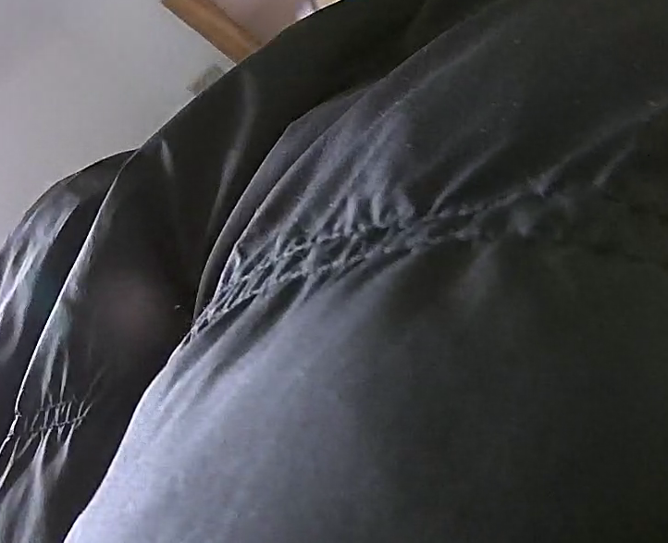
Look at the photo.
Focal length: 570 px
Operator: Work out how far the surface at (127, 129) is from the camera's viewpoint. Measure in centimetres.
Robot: 197.1 centimetres.
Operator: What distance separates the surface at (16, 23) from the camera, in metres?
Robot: 1.723 metres.
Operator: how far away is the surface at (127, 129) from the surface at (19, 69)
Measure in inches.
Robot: 18.4 inches.
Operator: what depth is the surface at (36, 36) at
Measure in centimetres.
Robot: 177.7 centimetres.
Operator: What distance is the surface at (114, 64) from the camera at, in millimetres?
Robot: 1980 millimetres.
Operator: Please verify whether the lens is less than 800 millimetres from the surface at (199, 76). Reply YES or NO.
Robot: NO.
